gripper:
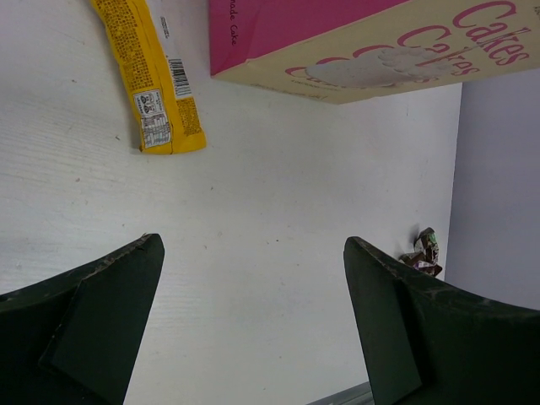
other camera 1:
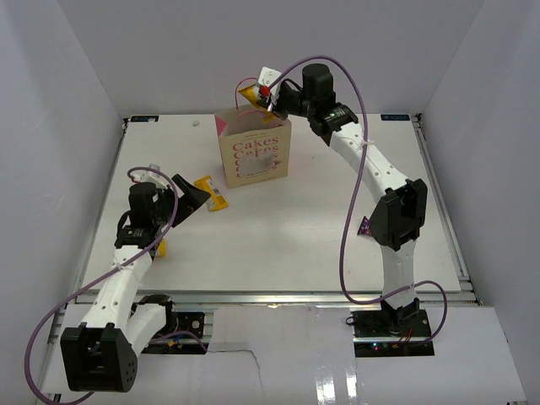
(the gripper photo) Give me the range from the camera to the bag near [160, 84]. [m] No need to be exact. 0.25 m.
